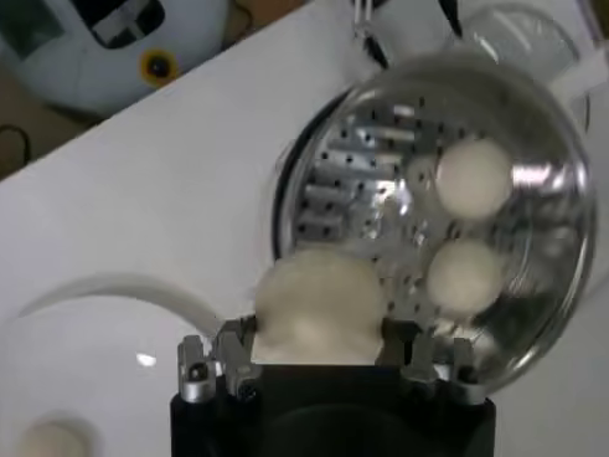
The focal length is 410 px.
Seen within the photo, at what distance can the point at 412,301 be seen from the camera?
0.418 m

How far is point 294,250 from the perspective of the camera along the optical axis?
378mm

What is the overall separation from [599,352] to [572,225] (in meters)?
0.304

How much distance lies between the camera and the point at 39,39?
34.54 inches

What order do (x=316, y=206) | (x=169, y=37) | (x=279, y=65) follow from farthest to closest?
(x=169, y=37)
(x=279, y=65)
(x=316, y=206)

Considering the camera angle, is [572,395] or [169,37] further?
[169,37]

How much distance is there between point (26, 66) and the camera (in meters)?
0.883

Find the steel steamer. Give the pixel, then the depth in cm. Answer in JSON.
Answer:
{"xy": [568, 186], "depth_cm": 39.4}

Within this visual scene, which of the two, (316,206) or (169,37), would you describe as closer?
(316,206)

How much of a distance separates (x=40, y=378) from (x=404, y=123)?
489 mm

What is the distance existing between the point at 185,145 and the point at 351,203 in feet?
0.754

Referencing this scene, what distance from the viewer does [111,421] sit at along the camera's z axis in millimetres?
482

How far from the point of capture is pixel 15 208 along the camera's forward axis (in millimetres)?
447

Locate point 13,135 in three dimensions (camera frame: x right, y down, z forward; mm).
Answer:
(-741, -234, 1015)

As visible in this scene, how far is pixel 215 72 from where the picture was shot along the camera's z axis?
1.649ft

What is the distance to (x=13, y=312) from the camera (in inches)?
17.74

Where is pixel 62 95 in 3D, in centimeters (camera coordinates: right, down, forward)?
(-55.4, -30.5, 91.8)

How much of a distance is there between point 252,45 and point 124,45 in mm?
569
